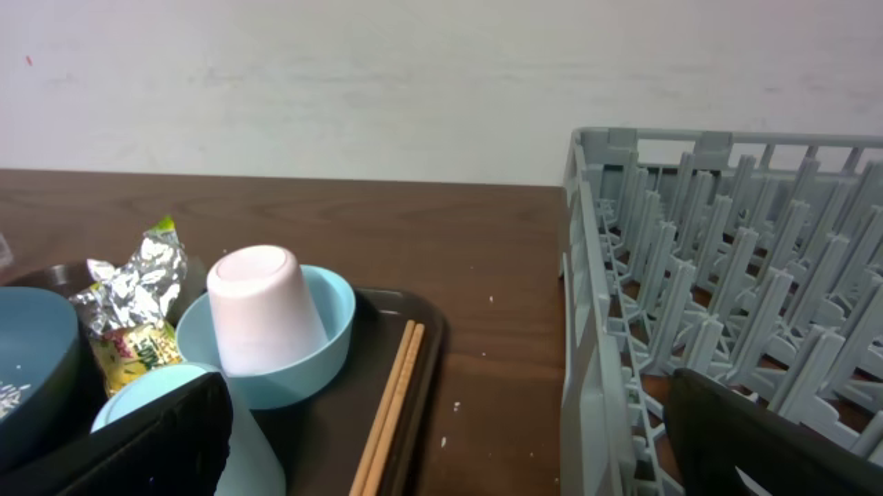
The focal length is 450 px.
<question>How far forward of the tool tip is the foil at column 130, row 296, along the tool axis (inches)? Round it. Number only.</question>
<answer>9</answer>
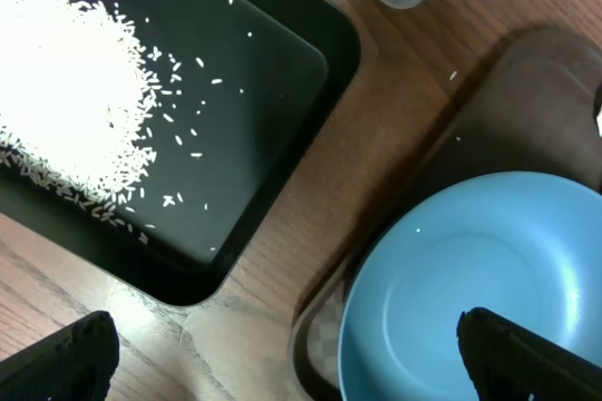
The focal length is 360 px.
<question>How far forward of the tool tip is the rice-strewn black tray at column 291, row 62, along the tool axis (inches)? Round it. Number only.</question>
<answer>7</answer>
